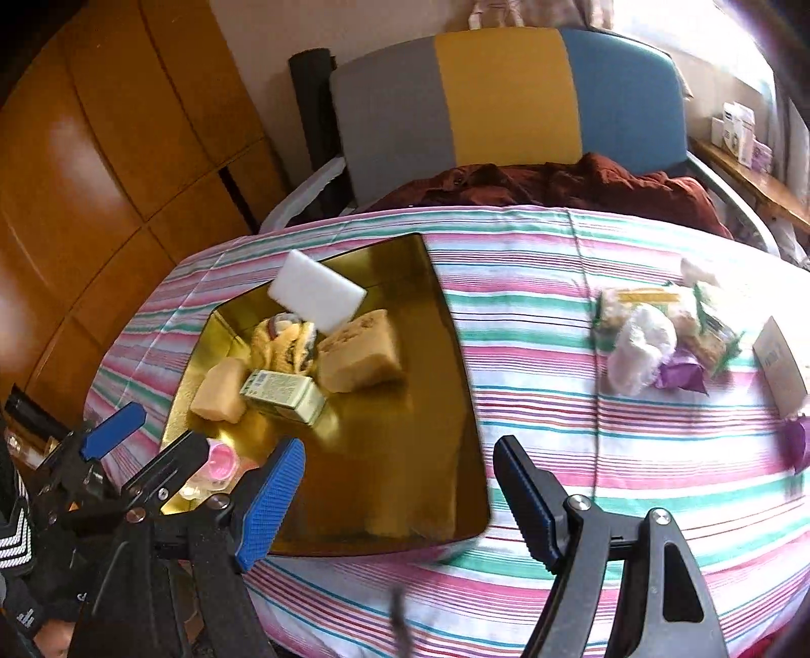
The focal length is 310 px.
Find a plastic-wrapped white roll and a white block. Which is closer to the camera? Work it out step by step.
Plastic-wrapped white roll: at (645, 341), depth: about 17.1 cm
White block: at (308, 289), depth: about 30.1 cm
Comparison: 17.1 < 30.1
Closer to the camera: plastic-wrapped white roll
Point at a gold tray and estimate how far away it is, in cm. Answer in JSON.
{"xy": [395, 476], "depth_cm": 20.8}
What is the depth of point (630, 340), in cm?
17.8
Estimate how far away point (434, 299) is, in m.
0.307
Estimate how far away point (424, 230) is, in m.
0.399
